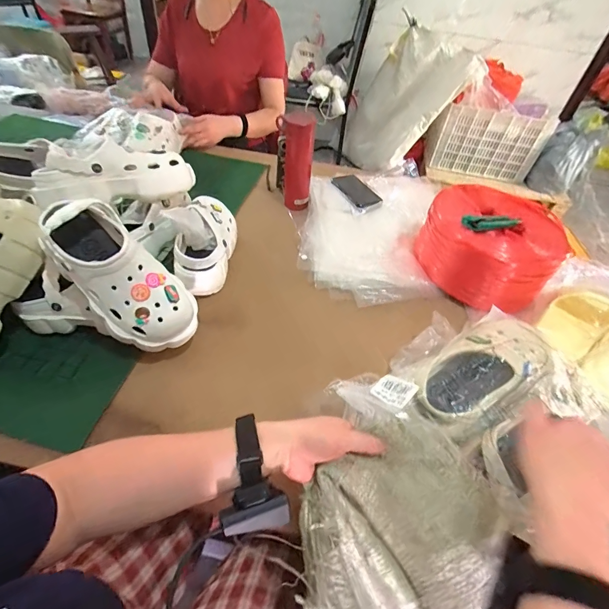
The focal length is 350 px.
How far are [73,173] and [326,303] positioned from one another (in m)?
0.490

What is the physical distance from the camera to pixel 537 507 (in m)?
0.302

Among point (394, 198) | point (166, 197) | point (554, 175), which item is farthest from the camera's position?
point (554, 175)

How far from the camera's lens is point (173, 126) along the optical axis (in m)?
0.941

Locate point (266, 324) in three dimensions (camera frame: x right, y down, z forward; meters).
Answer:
(-0.077, 0.039, 0.702)

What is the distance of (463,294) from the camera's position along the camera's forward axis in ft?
2.339

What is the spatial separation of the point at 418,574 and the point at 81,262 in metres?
0.566

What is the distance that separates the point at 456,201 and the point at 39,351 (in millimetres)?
817

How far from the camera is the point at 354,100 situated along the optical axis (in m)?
2.149

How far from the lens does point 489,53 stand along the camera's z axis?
6.317ft

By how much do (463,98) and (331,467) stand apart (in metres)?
2.091

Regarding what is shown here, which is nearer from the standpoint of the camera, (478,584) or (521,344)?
(478,584)

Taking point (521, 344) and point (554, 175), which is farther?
point (554, 175)

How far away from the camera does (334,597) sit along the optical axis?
35.3cm

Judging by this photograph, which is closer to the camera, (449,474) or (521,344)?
(449,474)

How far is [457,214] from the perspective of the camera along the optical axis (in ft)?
2.403

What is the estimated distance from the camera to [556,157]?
1881 millimetres

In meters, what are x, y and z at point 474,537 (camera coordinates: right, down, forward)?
(0.166, 0.227, 0.344)

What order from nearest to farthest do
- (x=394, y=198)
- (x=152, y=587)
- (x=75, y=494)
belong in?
(x=75, y=494) → (x=152, y=587) → (x=394, y=198)

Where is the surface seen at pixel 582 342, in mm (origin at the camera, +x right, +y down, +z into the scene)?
(476, 64, 602)

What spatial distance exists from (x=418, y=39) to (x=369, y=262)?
1.760 meters

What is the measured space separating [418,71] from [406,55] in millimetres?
105

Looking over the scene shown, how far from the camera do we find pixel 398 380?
486 mm
